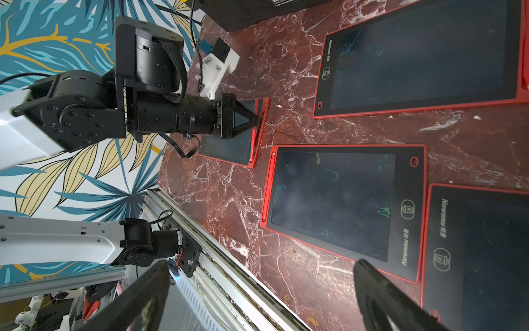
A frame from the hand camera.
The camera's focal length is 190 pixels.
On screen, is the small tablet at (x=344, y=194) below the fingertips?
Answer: No
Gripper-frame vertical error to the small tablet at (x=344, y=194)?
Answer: Down 65 mm
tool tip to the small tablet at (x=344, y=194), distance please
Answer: Approximately 202 mm
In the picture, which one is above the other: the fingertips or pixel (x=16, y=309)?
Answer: The fingertips
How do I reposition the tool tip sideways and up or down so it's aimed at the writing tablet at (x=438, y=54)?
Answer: Right 211 mm and up 97 mm
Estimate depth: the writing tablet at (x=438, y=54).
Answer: Approximately 222 mm
